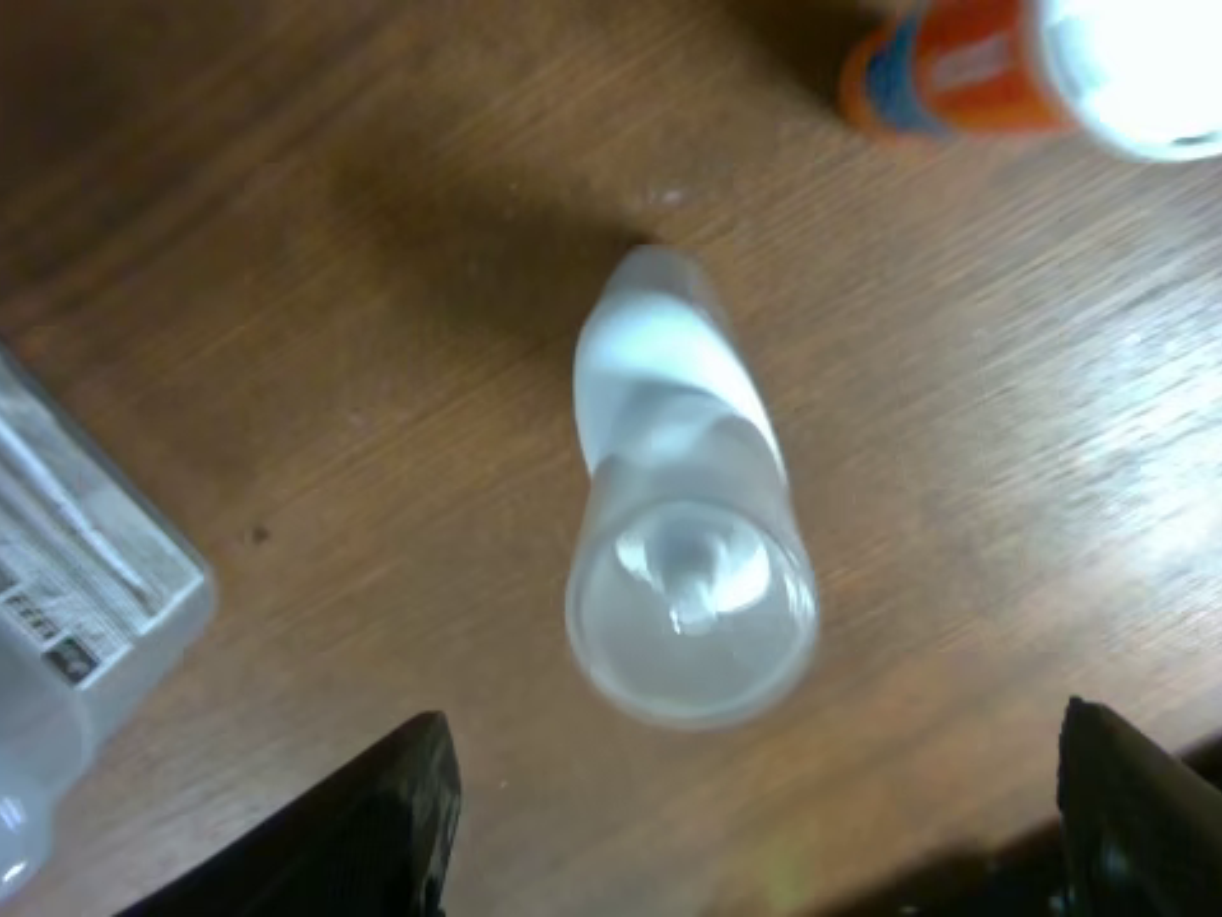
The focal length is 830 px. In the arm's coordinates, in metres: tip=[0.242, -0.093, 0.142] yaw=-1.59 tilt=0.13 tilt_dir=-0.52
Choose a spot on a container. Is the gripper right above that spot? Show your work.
Container: pixel (1182, 77)
Going straight down, the gripper lands at: (717, 673)
Error right in the picture ~ 0.049 m
Error up in the picture ~ 0.075 m
Picture right, in the arm's axes = (cos(yaw), sin(yaw)) = (cos(-1.59), sin(-1.59)) = (-0.019, -1.000)
Picture up, in the arm's axes = (-sin(yaw), cos(yaw)) = (1.000, -0.019)
Move = error right * picture right + error up * picture up = 0.049 * (-0.019, -1.000) + 0.075 * (1.000, -0.019) = (0.074, -0.050) m
Target = tip + move = (0.242, -0.093) + (0.074, -0.050) = (0.316, -0.143) m
Distance to move = sqrt(0.074**2 + (-0.050)**2) = 0.089 m
Lined up (within 0.02 m)? 0.089 >= 0.02, so no
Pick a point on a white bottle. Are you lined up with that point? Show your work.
White bottle: pixel (691, 610)
Going straight down, the gripper lands at: (717, 673)
Error right in the picture ~ -0.004 m
Error up in the picture ~ 0.009 m
Picture right, in the arm's axes = (cos(yaw), sin(yaw)) = (cos(-1.59), sin(-1.59)) = (-0.019, -1.000)
Picture up, in the arm's axes = (-sin(yaw), cos(yaw)) = (1.000, -0.019)
Move = error right * picture right + error up * picture up = -0.004 * (-0.019, -1.000) + 0.009 * (1.000, -0.019) = (0.009, 0.004) m
Target = tip + move = (0.242, -0.093) + (0.009, 0.004) = (0.251, -0.089) m
Distance to move = sqrt(0.009**2 + 0.004**2) = 0.010 m
Lined up (within 0.02 m)? 0.010 < 0.02, so yes
